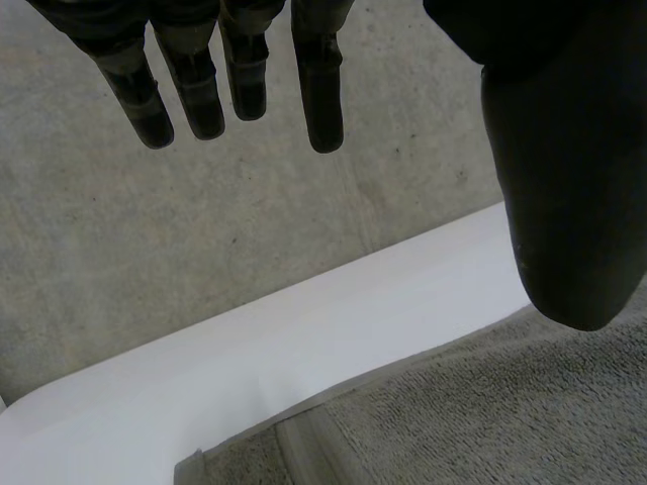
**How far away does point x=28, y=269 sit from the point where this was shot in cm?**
52.4 cm

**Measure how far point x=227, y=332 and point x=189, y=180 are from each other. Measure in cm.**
22.7 cm

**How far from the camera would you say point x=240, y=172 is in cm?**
59.6 cm

